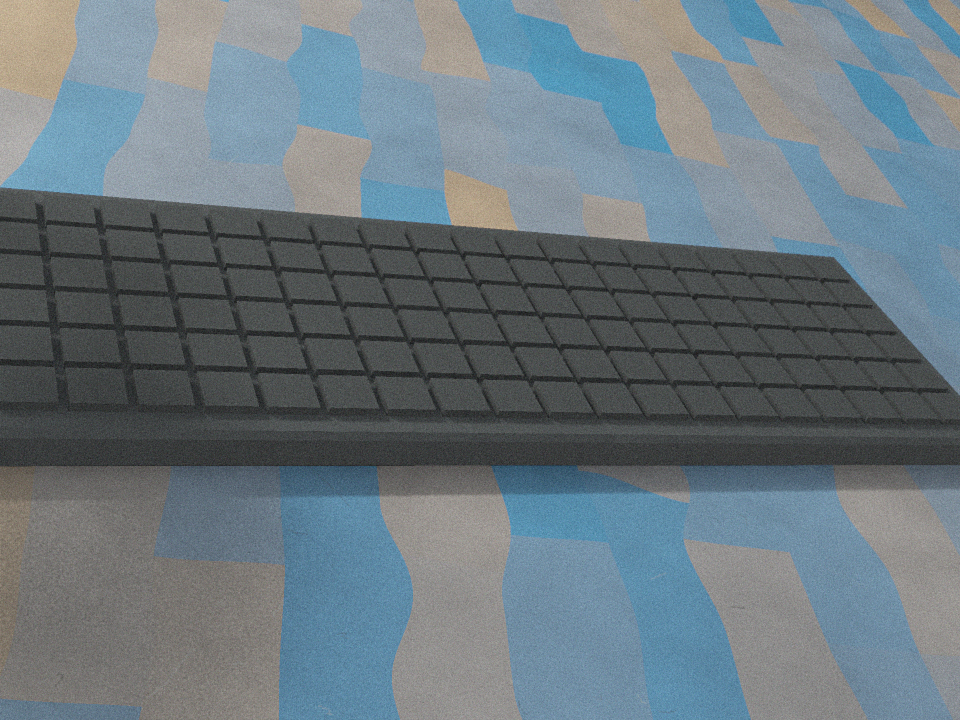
[request] What's nearer the camera in this picture, the keyboard at pixel (x=435, y=346) or the spot at (x=9, y=611)?
[reply] The spot at (x=9, y=611).
[request] Depth estimate for the spot at (x=484, y=542), please. Round it.
[reply] 39 centimetres.
[request] Find the real distance, not the image one, between the spot at (x=71, y=587) and the keyboard at pixel (x=435, y=346). Round it.
[reply] 15 centimetres.
[request] what's the real distance the spot at (x=9, y=611) to the spot at (x=265, y=419)
Round it.
[reply] 9 centimetres.
